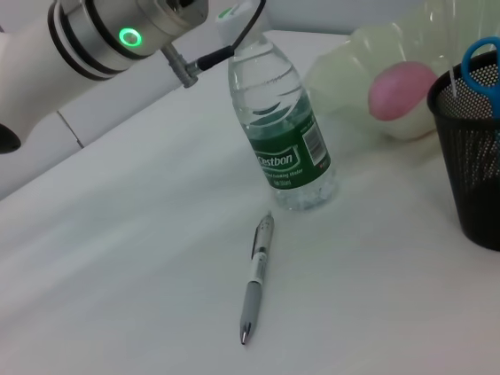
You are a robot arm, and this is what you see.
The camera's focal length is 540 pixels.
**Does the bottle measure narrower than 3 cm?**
No

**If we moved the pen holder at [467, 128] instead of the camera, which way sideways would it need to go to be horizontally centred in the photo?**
Left

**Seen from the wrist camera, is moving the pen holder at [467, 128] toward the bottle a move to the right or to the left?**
Left

